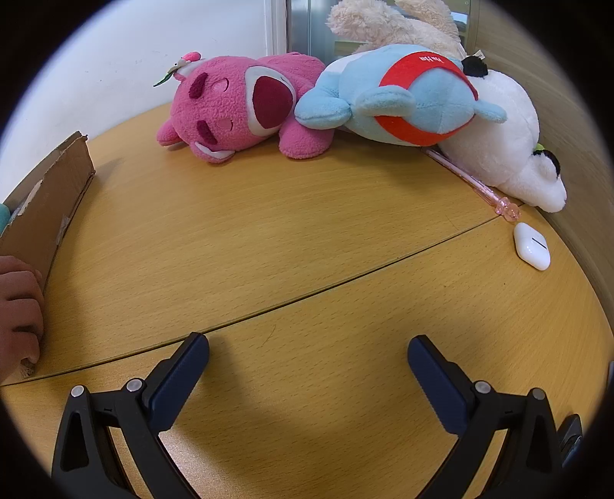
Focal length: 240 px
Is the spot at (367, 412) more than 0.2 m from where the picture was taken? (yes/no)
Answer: No.
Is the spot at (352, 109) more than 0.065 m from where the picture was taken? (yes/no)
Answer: Yes.
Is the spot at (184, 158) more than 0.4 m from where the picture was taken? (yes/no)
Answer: No.
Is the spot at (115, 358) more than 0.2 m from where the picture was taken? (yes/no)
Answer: No.
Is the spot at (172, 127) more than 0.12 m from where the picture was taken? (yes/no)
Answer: Yes.
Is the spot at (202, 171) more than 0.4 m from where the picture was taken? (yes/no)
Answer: No.
